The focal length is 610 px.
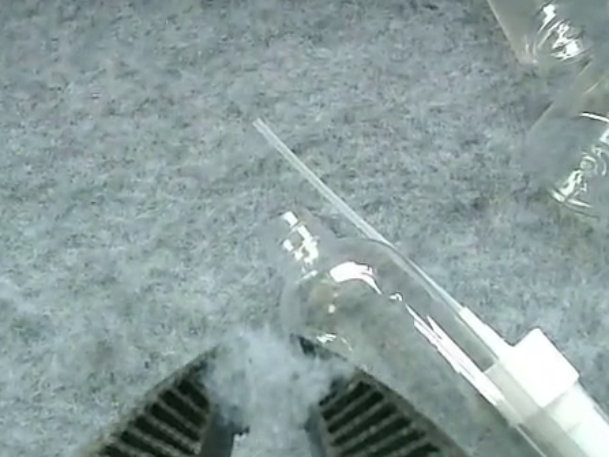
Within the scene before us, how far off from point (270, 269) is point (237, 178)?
3.8 cm

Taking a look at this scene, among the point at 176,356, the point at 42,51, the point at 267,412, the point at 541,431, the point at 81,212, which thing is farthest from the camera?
the point at 42,51

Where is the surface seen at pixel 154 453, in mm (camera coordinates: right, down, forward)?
(-24, 36, 96)

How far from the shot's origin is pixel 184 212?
0.21 m

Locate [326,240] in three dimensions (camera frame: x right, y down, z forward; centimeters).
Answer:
(0.7, 0.4, 20.8)

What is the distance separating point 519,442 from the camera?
6.93 inches

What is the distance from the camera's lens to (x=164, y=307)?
0.643 feet

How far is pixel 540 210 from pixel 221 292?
112 mm

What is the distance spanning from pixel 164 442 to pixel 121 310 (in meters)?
0.10

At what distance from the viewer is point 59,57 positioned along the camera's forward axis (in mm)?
247

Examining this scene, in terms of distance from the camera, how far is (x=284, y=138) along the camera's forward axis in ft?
0.75

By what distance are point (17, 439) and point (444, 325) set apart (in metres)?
0.13

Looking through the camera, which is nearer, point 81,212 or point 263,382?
point 263,382

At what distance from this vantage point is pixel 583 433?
6.45 inches

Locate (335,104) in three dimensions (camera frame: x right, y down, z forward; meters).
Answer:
(0.012, -0.047, 0.236)

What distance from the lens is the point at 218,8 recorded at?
0.854 feet

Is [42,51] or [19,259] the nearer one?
[19,259]

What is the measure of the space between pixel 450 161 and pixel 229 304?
0.09m

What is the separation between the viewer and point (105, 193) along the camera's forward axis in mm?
217

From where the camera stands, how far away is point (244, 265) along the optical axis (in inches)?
8.01

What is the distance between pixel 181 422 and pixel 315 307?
96mm

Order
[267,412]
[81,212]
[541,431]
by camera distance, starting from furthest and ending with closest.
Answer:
[81,212], [541,431], [267,412]

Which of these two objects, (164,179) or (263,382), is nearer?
(263,382)
